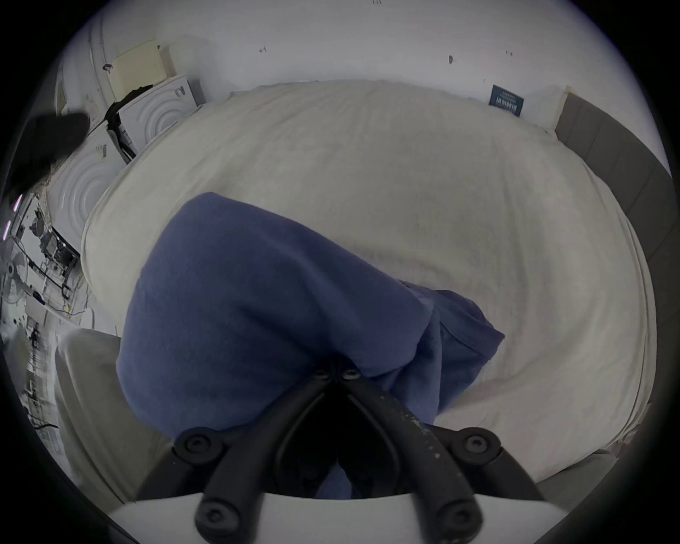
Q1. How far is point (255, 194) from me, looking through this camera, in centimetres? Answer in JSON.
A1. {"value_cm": 20.2}

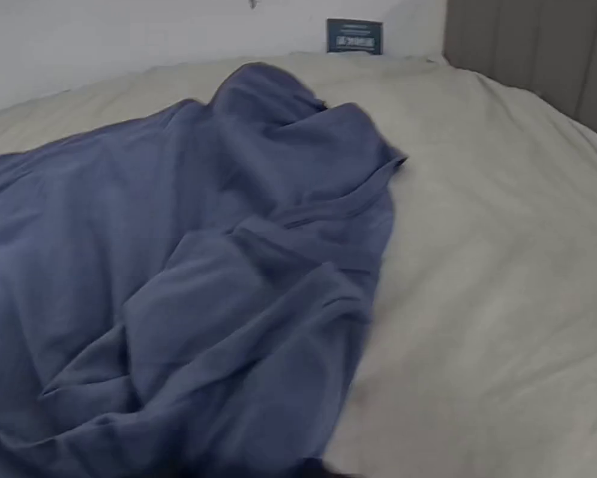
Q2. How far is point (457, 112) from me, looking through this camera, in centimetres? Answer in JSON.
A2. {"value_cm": 45.0}

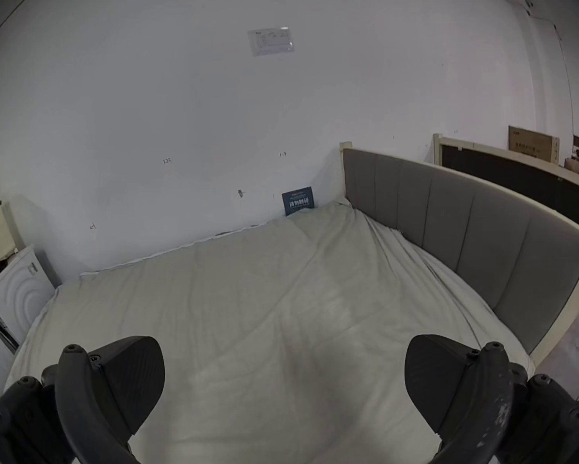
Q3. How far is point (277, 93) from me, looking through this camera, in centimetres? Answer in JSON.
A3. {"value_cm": 99.5}

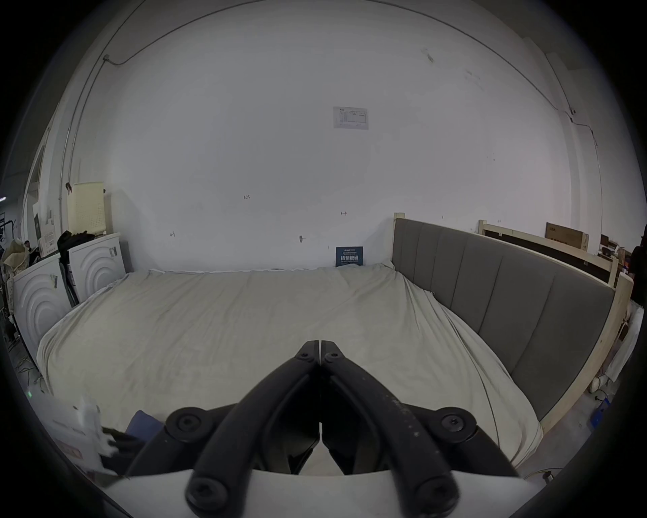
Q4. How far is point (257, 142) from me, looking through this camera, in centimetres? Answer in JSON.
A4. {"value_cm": 102.2}

